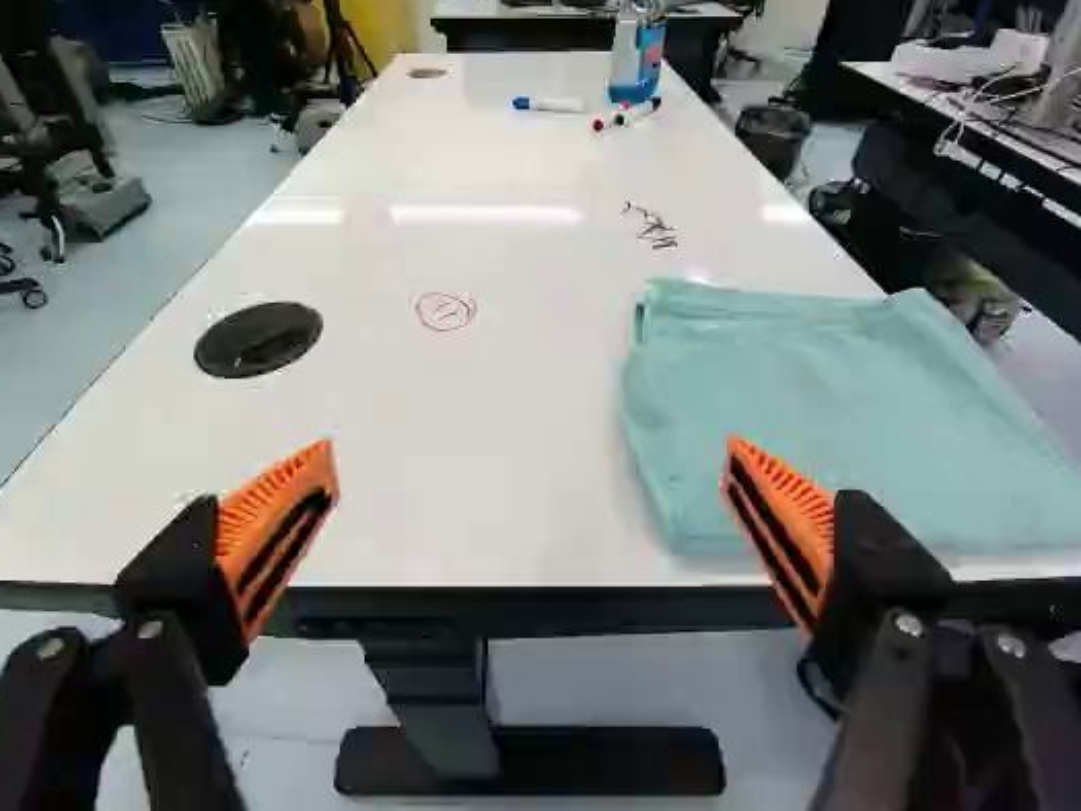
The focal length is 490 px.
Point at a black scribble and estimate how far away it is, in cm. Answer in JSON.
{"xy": [649, 225], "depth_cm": 50.3}
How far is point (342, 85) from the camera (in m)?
2.577
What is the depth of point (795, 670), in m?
0.869
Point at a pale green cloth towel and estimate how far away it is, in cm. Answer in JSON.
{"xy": [814, 410], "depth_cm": 28.9}
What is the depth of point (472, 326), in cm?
37.8
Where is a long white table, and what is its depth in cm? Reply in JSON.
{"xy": [445, 534], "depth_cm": 24.8}
